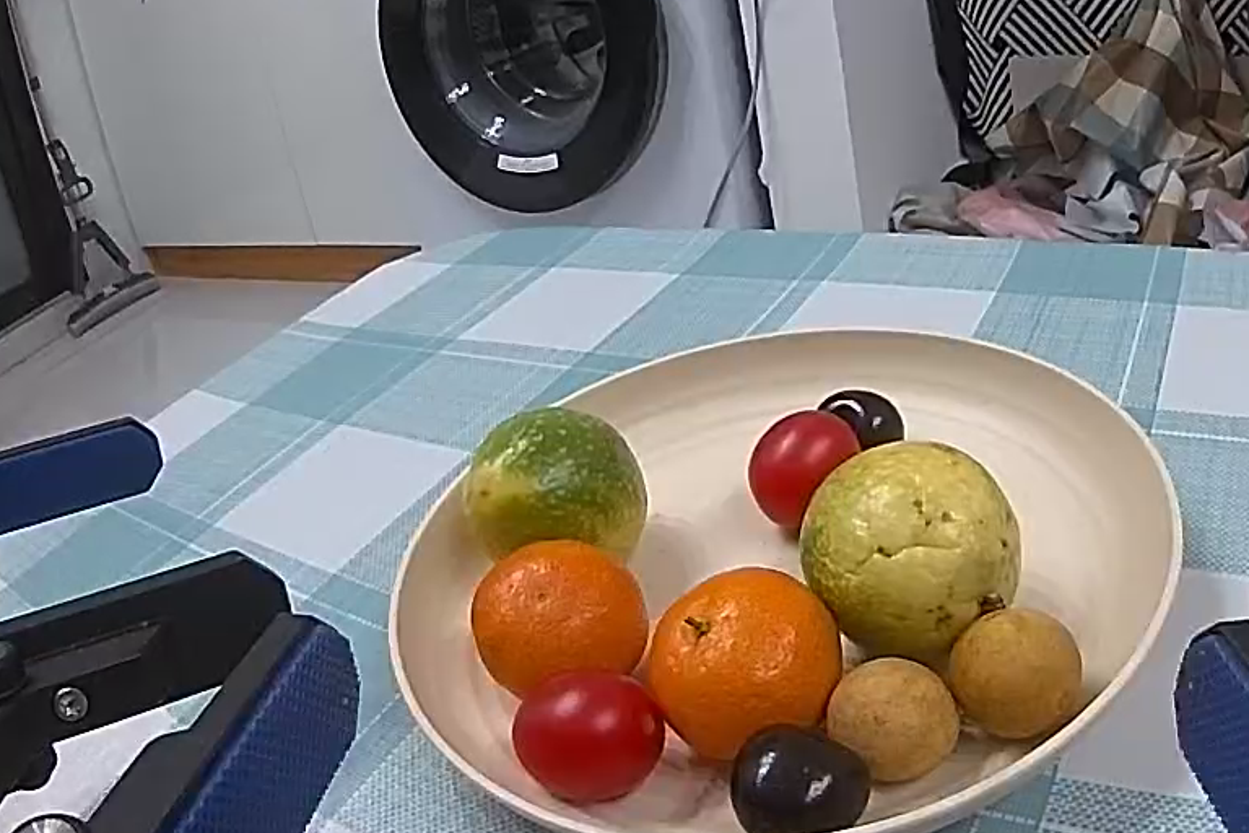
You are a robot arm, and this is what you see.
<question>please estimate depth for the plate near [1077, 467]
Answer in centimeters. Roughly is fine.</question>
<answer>about 26 cm</answer>
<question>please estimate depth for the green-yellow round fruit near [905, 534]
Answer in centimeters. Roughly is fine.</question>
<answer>about 20 cm</answer>
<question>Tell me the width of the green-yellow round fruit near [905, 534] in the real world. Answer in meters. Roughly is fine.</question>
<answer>about 0.04 m</answer>
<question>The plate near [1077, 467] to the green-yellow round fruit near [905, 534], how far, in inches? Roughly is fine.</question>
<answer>about 3 in</answer>
